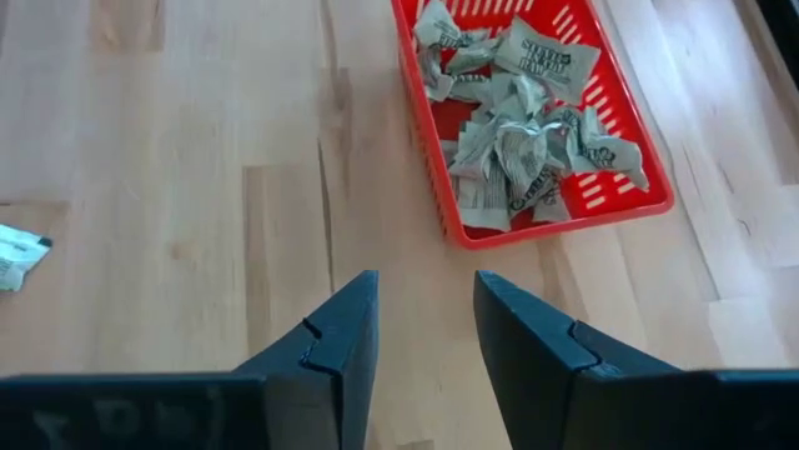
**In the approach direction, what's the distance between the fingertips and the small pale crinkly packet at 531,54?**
16.2 centimeters forward.

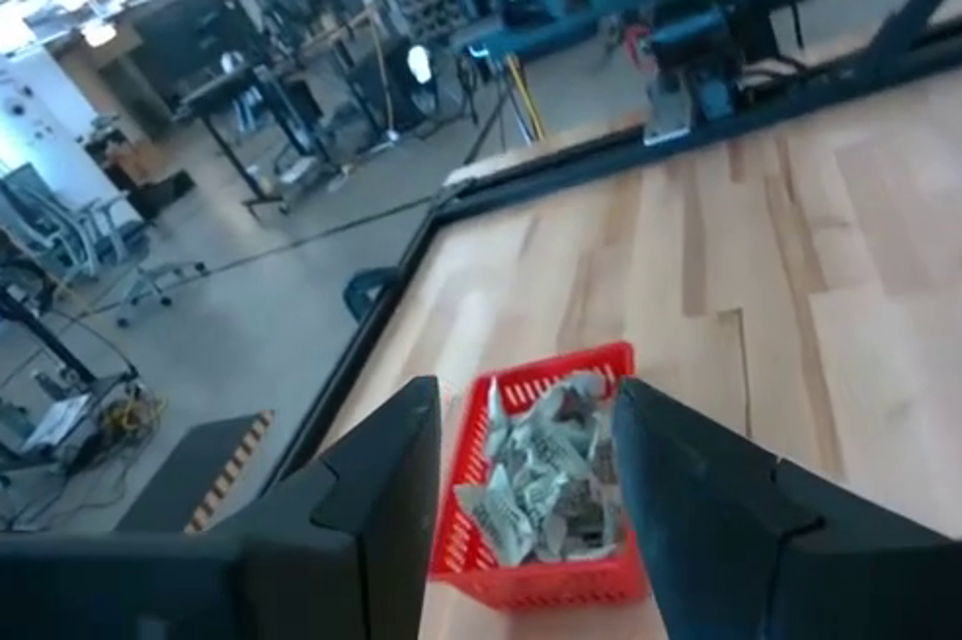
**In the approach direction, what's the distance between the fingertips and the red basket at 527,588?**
14.8 centimeters forward.

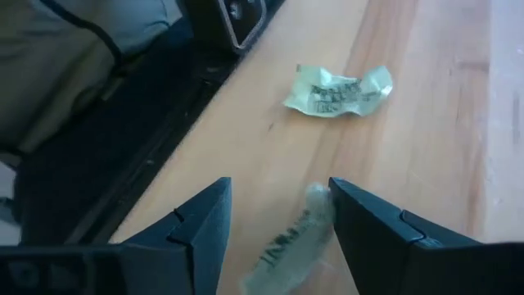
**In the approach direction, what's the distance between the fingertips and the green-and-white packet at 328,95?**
4.8 centimeters forward.

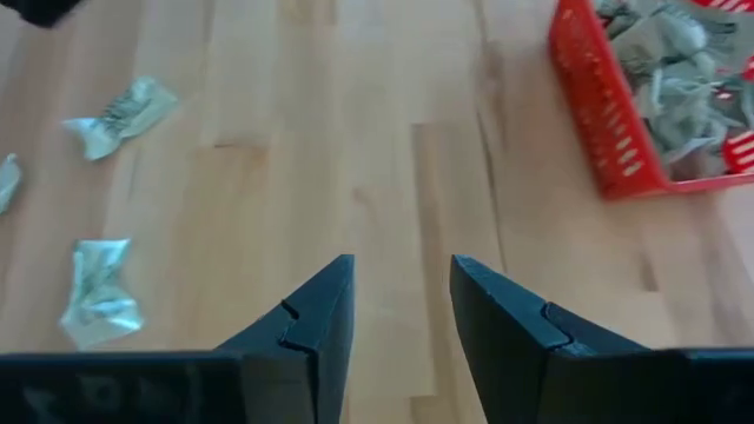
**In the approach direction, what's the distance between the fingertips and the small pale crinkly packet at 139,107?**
14.2 centimeters forward.

